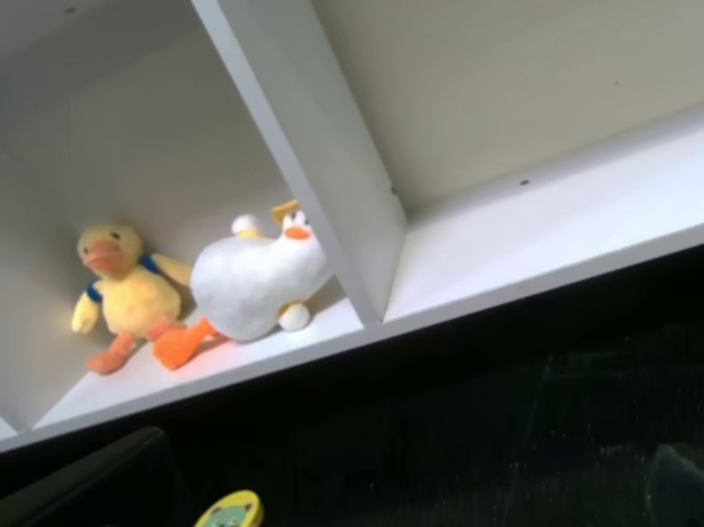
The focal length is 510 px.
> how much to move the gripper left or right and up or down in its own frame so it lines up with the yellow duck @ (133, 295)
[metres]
left: 0.261 m, down: 0.150 m
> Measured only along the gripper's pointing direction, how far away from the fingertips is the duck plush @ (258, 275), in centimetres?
around 23.9 cm
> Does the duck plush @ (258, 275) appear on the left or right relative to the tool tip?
left
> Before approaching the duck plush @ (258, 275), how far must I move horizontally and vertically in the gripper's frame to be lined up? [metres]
left: 0.115 m, down: 0.087 m
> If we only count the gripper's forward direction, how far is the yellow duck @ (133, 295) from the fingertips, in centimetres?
around 32.0 cm
